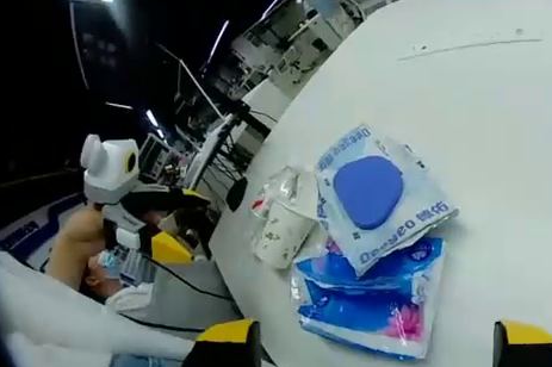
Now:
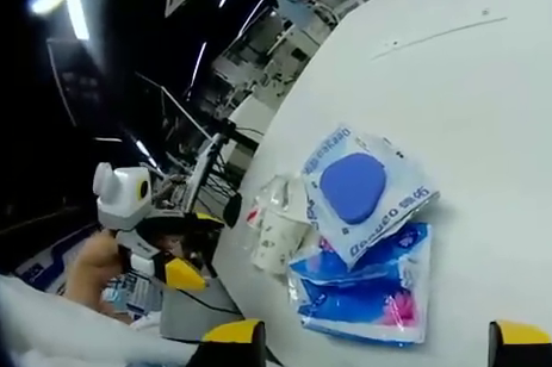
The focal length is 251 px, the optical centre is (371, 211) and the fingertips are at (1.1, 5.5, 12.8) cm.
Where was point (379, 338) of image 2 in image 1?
[380, 349]
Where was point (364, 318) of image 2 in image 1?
[367, 327]
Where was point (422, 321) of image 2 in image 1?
[426, 336]
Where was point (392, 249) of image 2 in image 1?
[404, 261]
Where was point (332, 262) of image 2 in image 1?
[337, 265]
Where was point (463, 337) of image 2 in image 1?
[466, 356]
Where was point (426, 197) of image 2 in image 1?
[445, 213]
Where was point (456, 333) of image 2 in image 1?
[459, 351]
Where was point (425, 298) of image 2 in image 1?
[432, 314]
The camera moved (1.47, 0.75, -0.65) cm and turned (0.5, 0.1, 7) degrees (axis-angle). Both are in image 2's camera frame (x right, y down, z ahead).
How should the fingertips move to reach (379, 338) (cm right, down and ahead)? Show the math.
Match in image 1: (380, 349)
Lens distortion: too large to triangulate
Estimated depth: about 18.7 cm
Right of the camera: about 0.7 cm
Down from the camera: about 10.5 cm
Offset = (right, down, depth) - fingertips = (0.7, 10.5, 18.7) - (1.1, 5.5, 12.8) = (-0.4, 5.0, 5.9) cm
Is that point where the fingertips would close? no
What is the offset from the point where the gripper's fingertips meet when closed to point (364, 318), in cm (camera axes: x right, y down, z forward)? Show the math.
Match in image 1: (367, 327)
Lens distortion: too large to triangulate
Estimated depth: about 20.0 cm
Right of the camera: about -0.6 cm
Down from the camera: about 9.2 cm
Offset = (right, down, depth) - fingertips = (-0.6, 9.2, 20.0) - (1.1, 5.5, 12.8) = (-1.7, 3.7, 7.2) cm
Is that point where the fingertips would close? no
